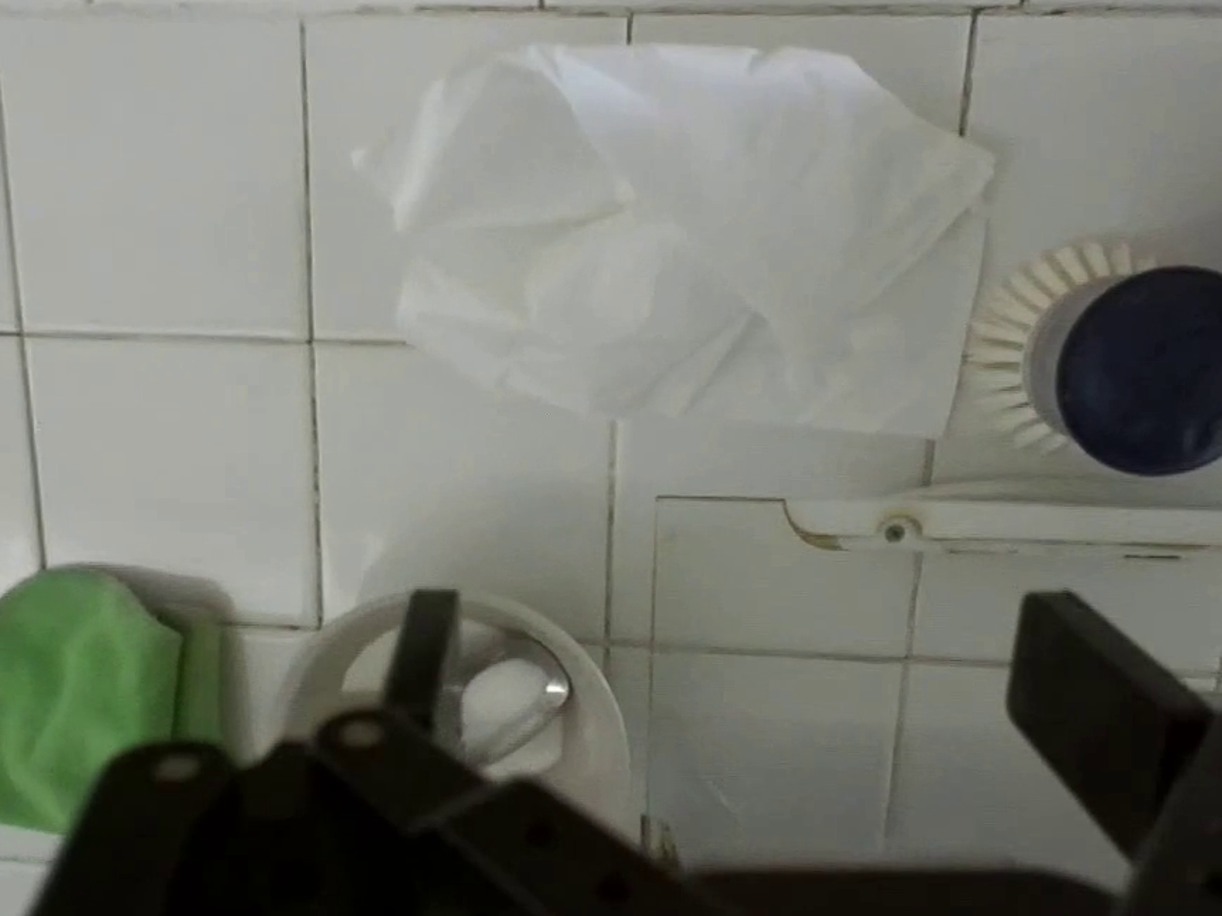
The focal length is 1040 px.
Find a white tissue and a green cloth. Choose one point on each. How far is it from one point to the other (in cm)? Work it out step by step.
White tissue: at (690, 231), depth ≈ 30.3 cm
Green cloth: at (85, 681), depth ≈ 39.9 cm
Offset in the image plane ≈ 26.4 cm
Depth offset = 39.9 - 30.3 = 9.6 cm
Total distance = sqrt(offset in the image plane^2 + depth offset^2) = sqrt(26.4^2 + 9.6^2) = 28.1 cm
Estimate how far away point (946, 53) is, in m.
0.34
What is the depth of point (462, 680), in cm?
40.8
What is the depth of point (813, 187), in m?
0.32
